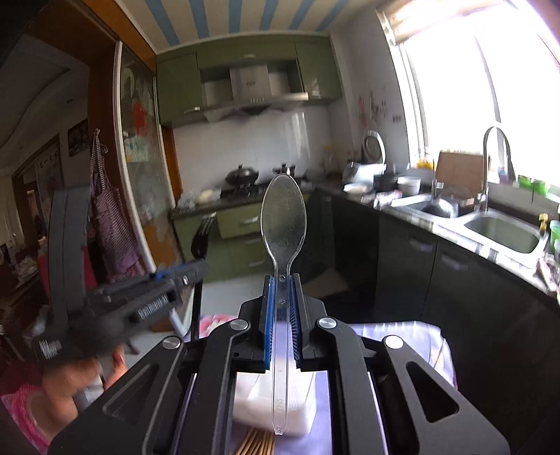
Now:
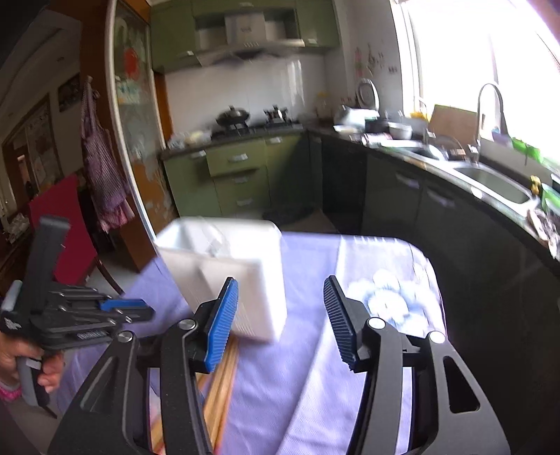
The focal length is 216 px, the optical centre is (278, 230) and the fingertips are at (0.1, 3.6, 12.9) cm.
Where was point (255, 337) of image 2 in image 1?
[286, 433]
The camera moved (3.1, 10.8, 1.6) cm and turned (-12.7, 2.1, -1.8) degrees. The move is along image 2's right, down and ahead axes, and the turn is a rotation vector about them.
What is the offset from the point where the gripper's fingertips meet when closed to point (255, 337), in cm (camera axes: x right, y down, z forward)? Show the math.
In image 1: (286, 433)
Lens distortion: too large to triangulate
Depth ~ 26.9 cm
Right of the camera ~ -3.1 cm
Down from the camera ~ 14.6 cm
From the fingertips = (right, down, depth) - fingertips = (-3.1, 14.6, 26.9) - (0.1, 3.6, 12.9) = (-3.2, 11.0, 14.0) cm
Would closing now pinch that exact spot? no
